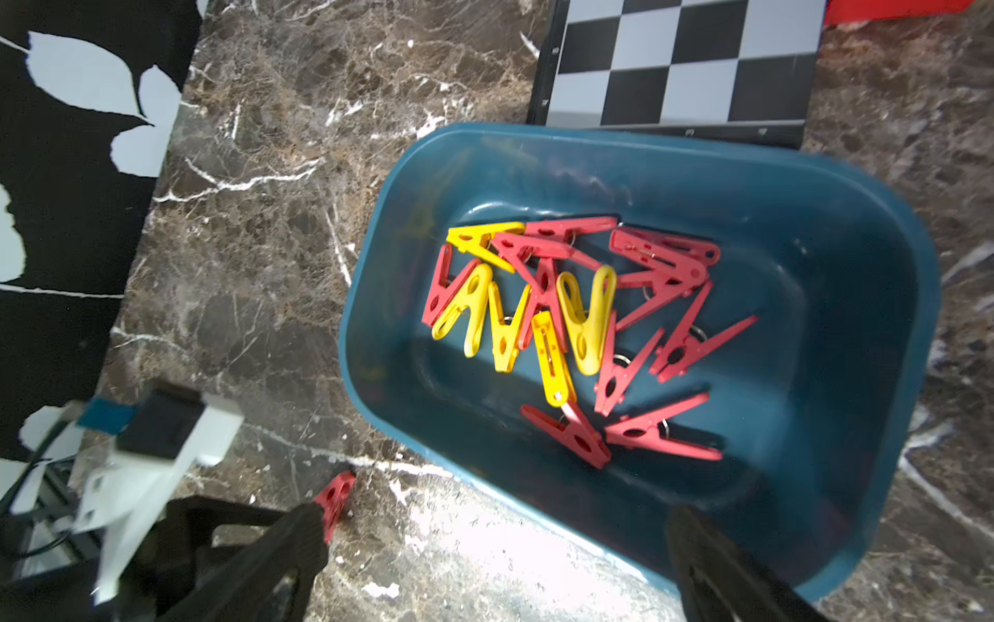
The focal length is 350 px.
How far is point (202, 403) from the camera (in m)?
0.19
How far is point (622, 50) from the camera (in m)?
0.20
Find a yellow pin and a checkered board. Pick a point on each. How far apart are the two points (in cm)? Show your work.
Yellow pin: pixel (471, 296), depth ≈ 23.4 cm
Checkered board: pixel (688, 68), depth ≈ 18.7 cm
Difference in the image plane ≈ 16.4 cm
Depth difference = 23.4 - 18.7 = 4.7 cm
Straight-line distance = sqrt(difference in the image plane^2 + depth difference^2) = sqrt(16.4^2 + 4.7^2) = 17.1 cm
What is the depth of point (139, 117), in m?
0.46
